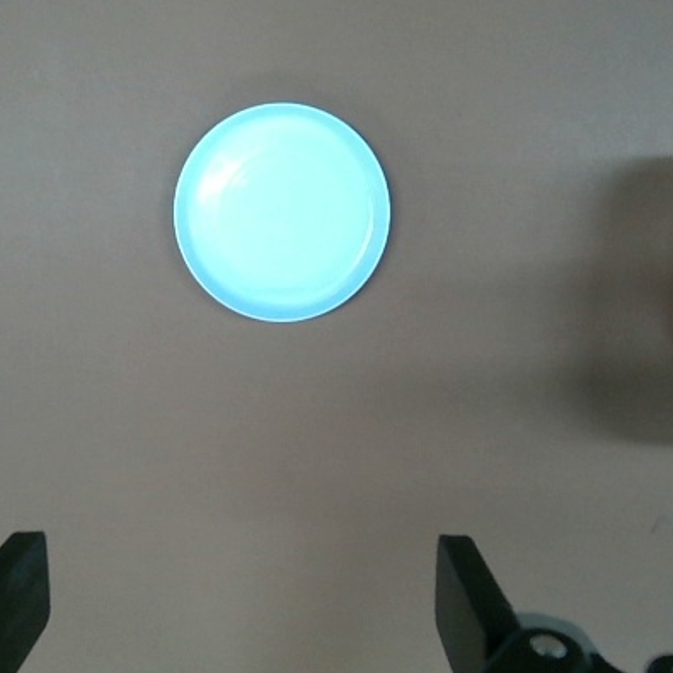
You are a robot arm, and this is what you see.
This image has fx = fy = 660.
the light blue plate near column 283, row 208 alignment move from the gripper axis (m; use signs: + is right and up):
(0.01, 0.12)
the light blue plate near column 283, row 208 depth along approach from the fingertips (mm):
422
